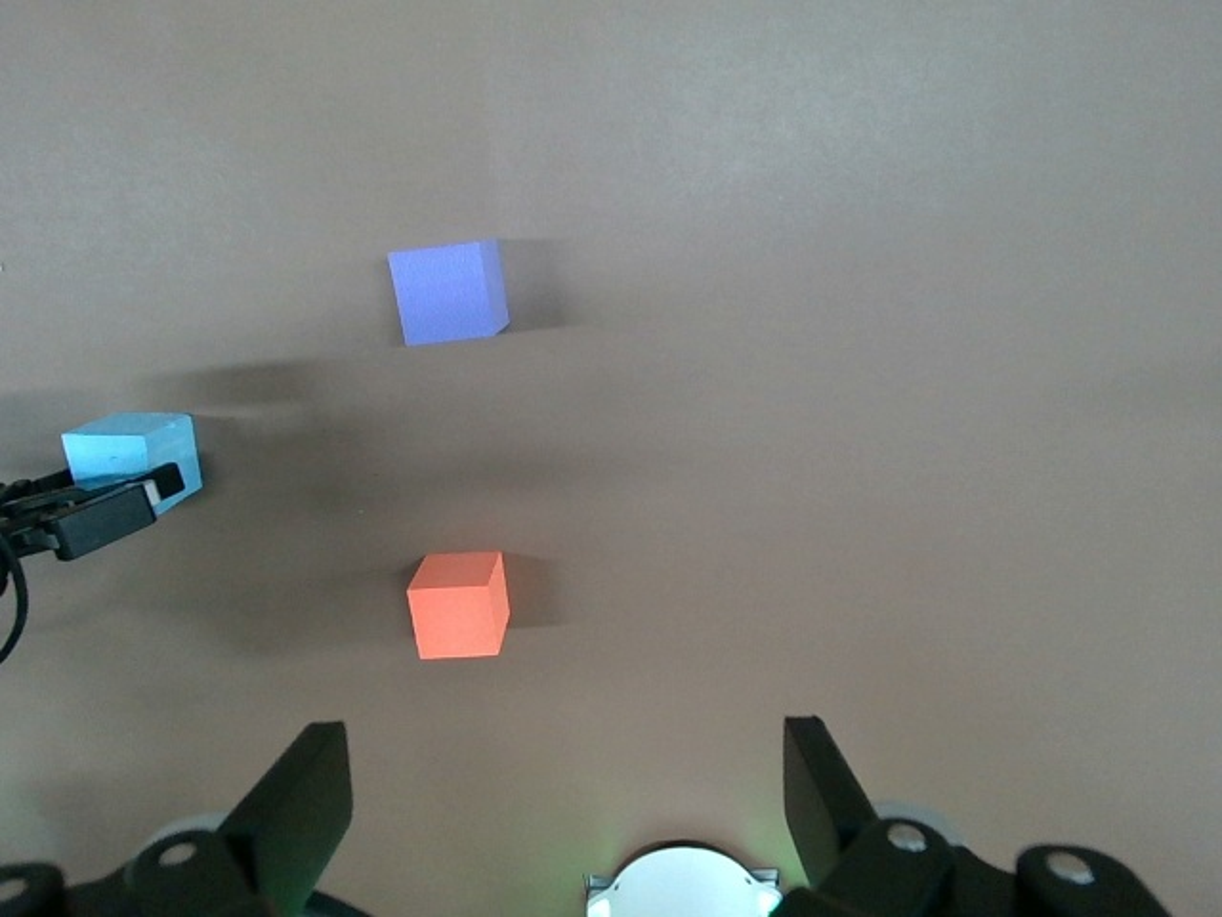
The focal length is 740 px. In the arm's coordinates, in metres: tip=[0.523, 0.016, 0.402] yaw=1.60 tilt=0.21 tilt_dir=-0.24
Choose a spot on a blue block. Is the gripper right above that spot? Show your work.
Blue block: pixel (451, 285)
Spot straight below the gripper: (626, 370)
Error right in the picture ≈ -0.110 m
Error up in the picture ≈ 0.067 m
Picture right, in the arm's axes = (cos(yaw), sin(yaw)) = (cos(1.60), sin(1.60)) = (-0.029, 1.000)
Picture up, in the arm's axes = (-sin(yaw), cos(yaw)) = (-1.000, -0.029)
Move = error right × picture right + error up × picture up = -0.110 × (-0.029, 1.000) + 0.067 × (-1.000, -0.029) = (-0.064, -0.112) m
Target = tip + move = (0.523, 0.016) + (-0.064, -0.112) = (0.459, -0.096) m
Length of the move = √((-0.064)² + (-0.112)²) = 0.129 m
Lined up (within 0.02 m)? 0.129 ≥ 0.02, so no
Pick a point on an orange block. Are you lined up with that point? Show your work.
Orange block: pixel (455, 593)
Spot straight below the gripper: (626, 370)
Error right in the picture ≈ -0.126 m
Error up in the picture ≈ -0.155 m
Picture right, in the arm's axes = (cos(yaw), sin(yaw)) = (cos(1.60), sin(1.60)) = (-0.029, 1.000)
Picture up, in the arm's axes = (-sin(yaw), cos(yaw)) = (-1.000, -0.029)
Move = error right × picture right + error up × picture up = -0.126 × (-0.029, 1.000) + (-0.155) × (-1.000, -0.029) = (0.159, -0.122) m
Target = tip + move = (0.523, 0.016) + (0.159, -0.122) = (0.682, -0.106) m
Length of the move = √(0.159² + (-0.122)²) = 0.200 m
Lined up (within 0.02 m)? 0.200 ≥ 0.02, so no
